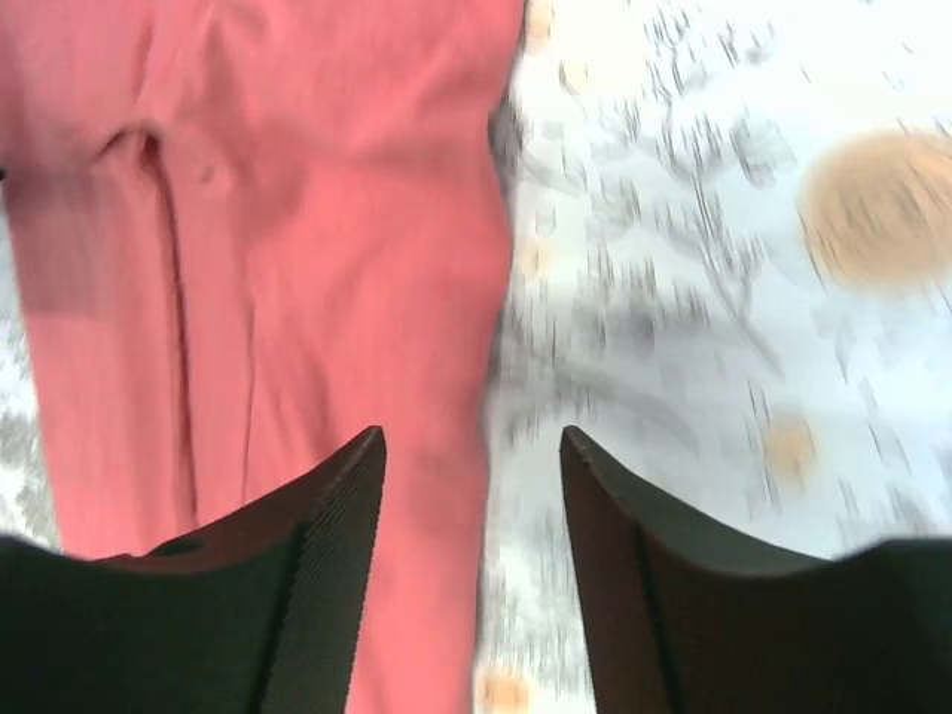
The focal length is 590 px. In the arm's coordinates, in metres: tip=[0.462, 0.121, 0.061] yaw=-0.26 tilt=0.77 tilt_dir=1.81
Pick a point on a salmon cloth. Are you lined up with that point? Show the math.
Salmon cloth: at (256, 208)
Spot straight below the gripper: (535, 393)
Offset right in the image ~ -0.110 m
Offset up in the image ~ 0.061 m
Image right, in the arm's axes = (cos(yaw), sin(yaw)) = (cos(-0.26), sin(-0.26)) = (0.966, -0.257)
Image up, in the arm's axes = (-sin(yaw), cos(yaw)) = (0.257, 0.966)
Move = offset right * image right + offset up * image up = -0.110 * (0.966, -0.257) + 0.061 * (0.257, 0.966) = (-0.091, 0.087) m
Goal = tip + move = (0.462, 0.121) + (-0.091, 0.087) = (0.371, 0.208) m
Length of the move = sqrt((-0.091)**2 + 0.087**2) = 0.126 m
Lined up (within 0.02 m)? 0.126 >= 0.02, so no
